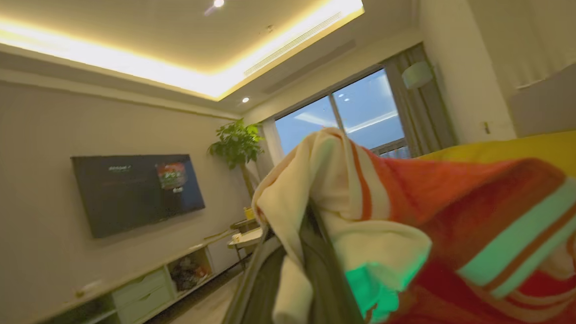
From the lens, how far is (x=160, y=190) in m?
2.352

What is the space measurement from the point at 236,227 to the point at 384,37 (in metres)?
2.916

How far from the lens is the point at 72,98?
6.798 ft

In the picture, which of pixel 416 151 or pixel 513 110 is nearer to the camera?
pixel 513 110

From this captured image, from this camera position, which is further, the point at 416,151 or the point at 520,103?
the point at 416,151

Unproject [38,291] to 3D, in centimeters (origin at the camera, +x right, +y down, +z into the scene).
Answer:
(-158.6, 82.3, 149.6)

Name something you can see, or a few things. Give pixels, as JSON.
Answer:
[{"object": "garment", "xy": [445, 233]}]

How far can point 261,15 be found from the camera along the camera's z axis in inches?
89.31

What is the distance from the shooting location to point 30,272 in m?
1.496

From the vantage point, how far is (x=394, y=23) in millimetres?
2733

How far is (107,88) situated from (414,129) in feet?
10.765

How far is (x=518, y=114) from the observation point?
119.8cm

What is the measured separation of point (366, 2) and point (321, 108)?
153.0 centimetres

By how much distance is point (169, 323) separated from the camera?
208.6 cm

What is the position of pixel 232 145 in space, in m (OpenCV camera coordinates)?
(-0.675, -0.203, 3.063)

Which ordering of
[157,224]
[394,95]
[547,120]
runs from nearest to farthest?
[547,120], [157,224], [394,95]

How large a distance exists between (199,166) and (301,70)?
1.767 m

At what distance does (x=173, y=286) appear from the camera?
2191 millimetres
